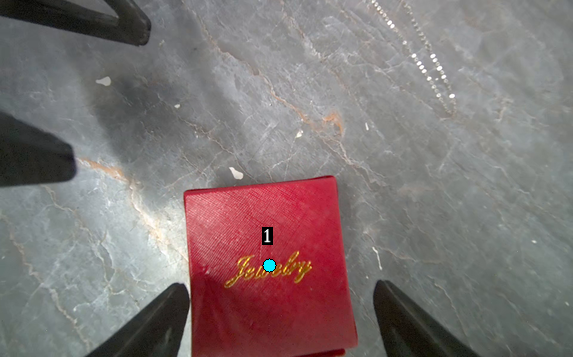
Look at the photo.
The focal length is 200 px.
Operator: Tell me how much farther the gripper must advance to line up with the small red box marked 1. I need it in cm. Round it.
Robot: 1
